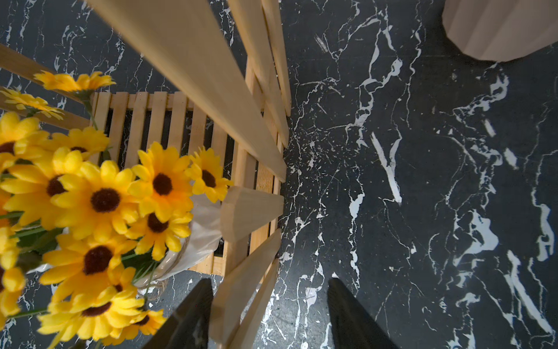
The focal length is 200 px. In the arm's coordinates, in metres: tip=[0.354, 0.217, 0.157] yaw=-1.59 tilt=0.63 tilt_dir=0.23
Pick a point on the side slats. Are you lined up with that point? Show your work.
Side slats: pixel (241, 302)
Going straight down, the gripper lands at: (292, 240)
Gap right in the picture ≈ -0.016 m
Gap up in the picture ≈ -0.008 m
Picture right, in the arm's axes = (cos(yaw), sin(yaw)) = (cos(-1.59), sin(-1.59)) = (-0.019, -1.000)
Picture up, in the arm's axes = (-sin(yaw), cos(yaw)) = (1.000, -0.019)
Move = gap right × picture right + gap up × picture up = -0.016 × (-0.019, -1.000) + (-0.008) × (1.000, -0.019) = (-0.008, 0.016) m
Target = tip + move = (0.354, 0.217) + (-0.008, 0.016) = (0.346, 0.233) m
Distance to move = √((-0.008)² + 0.016²) = 0.018 m
Lined up (within 0.02 m)? 0.018 < 0.02, so yes
